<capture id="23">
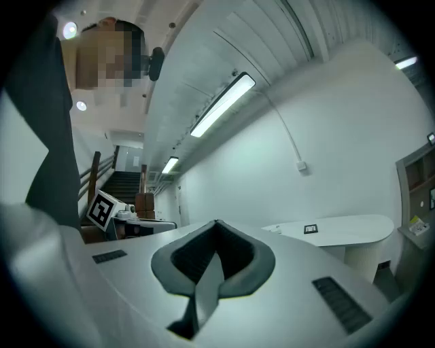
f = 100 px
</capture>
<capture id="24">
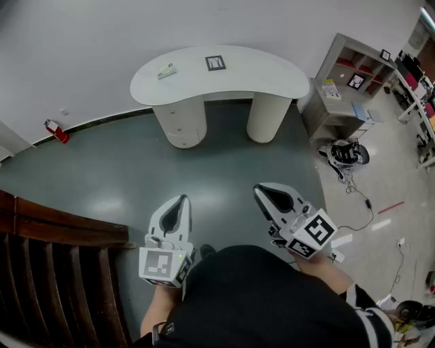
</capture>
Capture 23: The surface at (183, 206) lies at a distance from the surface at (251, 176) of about 271cm.
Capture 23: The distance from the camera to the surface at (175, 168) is 358cm.
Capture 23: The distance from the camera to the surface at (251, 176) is 138cm.
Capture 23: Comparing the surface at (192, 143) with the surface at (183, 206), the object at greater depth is the surface at (183, 206).
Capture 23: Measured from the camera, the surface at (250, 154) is 140cm away.
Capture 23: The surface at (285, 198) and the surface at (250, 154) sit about 73cm from each other.
